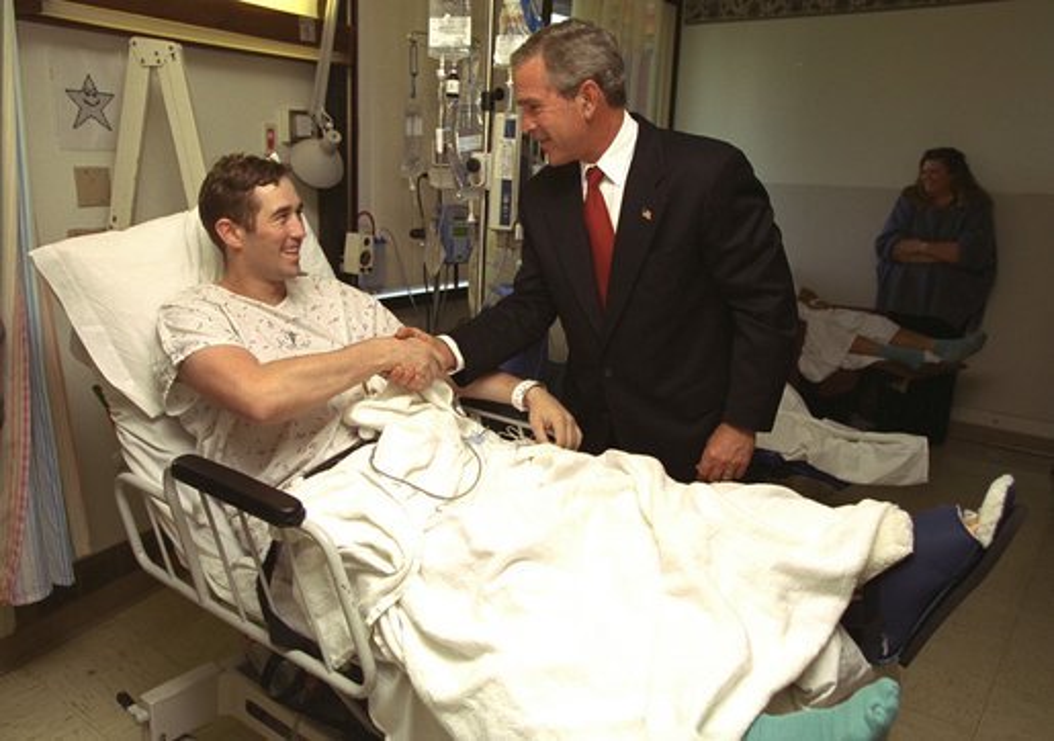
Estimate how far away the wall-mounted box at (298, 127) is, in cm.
270.3
